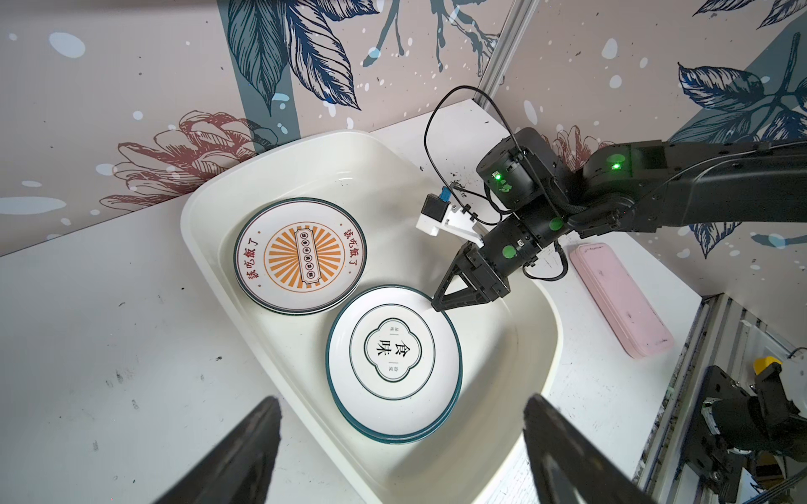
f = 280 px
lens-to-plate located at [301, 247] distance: 42.3 centimetres.
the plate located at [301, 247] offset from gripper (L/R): Left 14.5 centimetres.
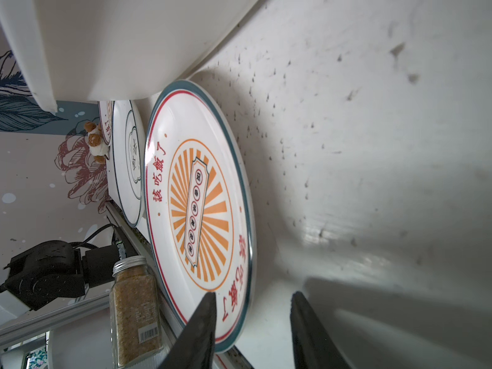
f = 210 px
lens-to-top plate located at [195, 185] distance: 16.2 centimetres.
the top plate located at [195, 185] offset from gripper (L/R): Left 4.3 centimetres.
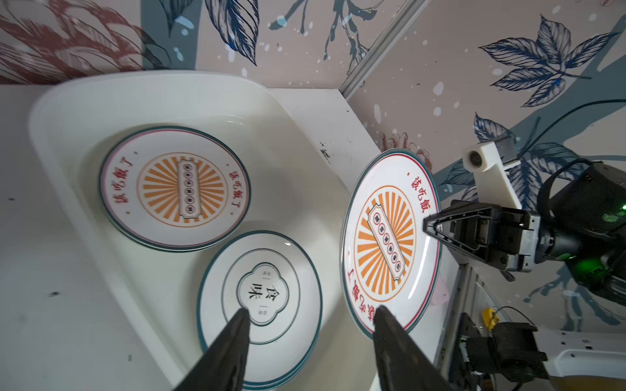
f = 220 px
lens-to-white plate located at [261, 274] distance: 33.1 centimetres.
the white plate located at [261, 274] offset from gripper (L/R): Left 7.1 centimetres.
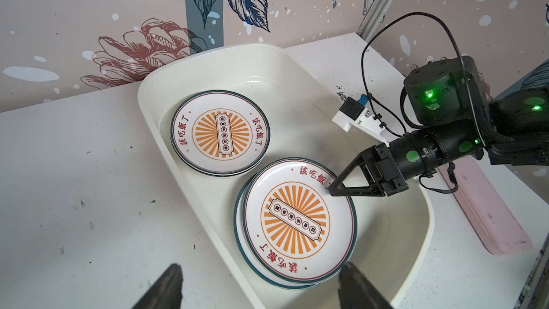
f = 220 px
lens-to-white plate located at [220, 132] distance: 42.3 centimetres.
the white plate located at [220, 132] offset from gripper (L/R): Left 7.0 centimetres.
